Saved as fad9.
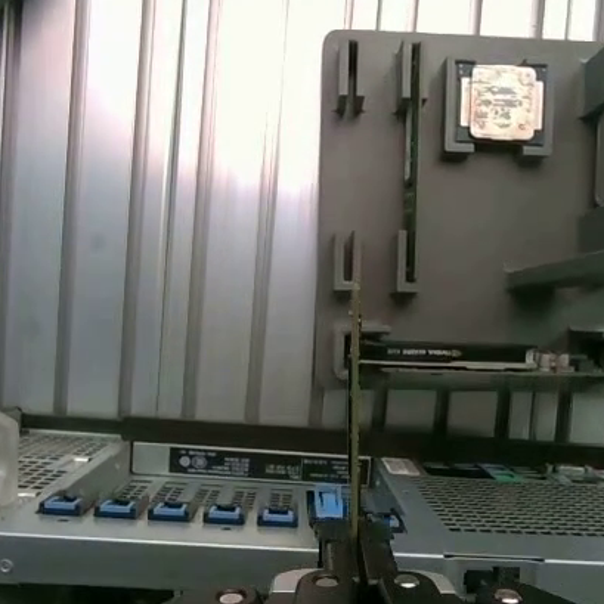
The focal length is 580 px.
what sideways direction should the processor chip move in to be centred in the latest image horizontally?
Left
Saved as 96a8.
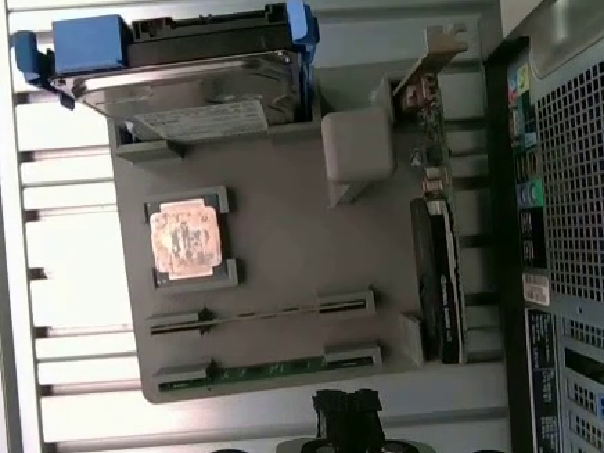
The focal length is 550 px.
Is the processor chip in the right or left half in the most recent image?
Left
